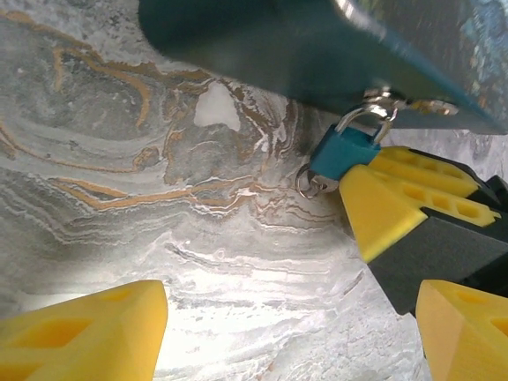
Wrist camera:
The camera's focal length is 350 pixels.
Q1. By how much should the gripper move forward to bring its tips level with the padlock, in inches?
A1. about 3in

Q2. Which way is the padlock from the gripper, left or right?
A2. right

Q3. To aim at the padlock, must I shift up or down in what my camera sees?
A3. up

